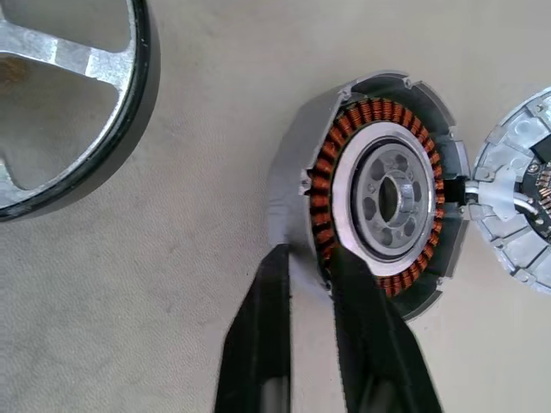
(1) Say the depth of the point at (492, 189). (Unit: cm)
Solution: Around 13.6 cm.
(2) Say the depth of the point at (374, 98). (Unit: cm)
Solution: Around 12.7 cm.
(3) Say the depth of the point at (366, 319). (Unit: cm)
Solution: Around 6.9 cm.
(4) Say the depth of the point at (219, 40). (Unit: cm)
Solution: Around 12.5 cm.
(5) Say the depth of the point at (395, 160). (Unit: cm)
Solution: Around 13.1 cm.
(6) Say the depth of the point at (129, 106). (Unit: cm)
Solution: Around 7.6 cm.
